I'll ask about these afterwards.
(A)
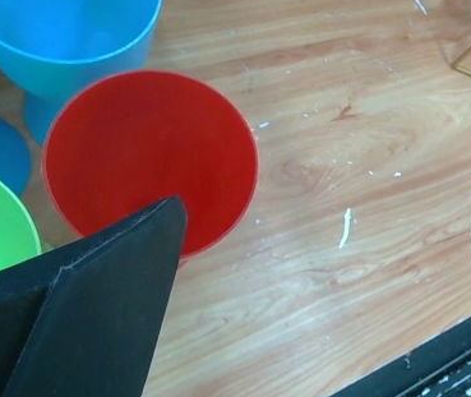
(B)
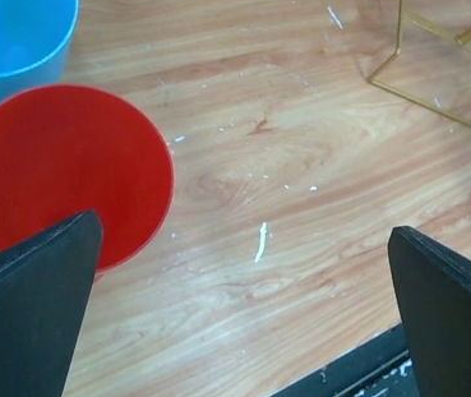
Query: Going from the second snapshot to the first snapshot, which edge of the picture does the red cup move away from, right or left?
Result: Left.
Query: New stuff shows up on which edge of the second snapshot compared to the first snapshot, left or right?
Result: Right.
